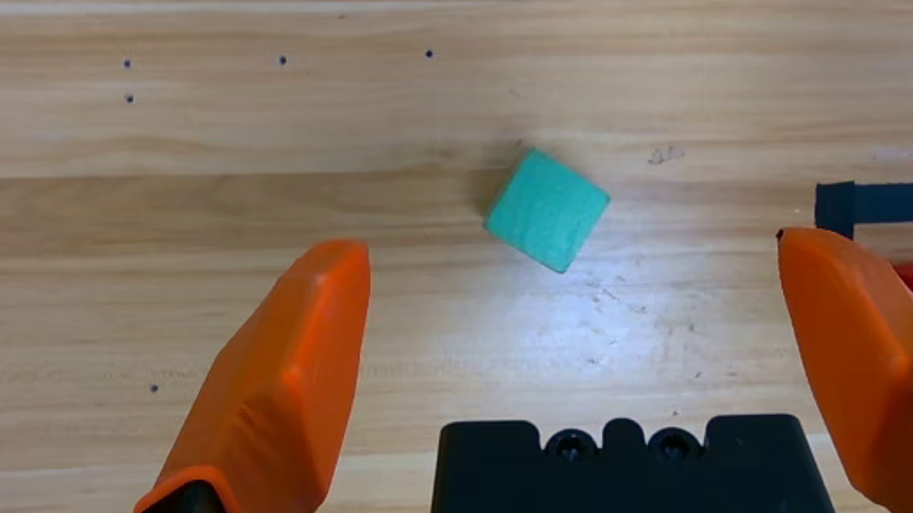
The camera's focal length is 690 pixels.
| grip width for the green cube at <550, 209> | 40 millimetres |
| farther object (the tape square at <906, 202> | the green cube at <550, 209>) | the tape square |
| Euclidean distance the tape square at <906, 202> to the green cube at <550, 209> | 189 millimetres |
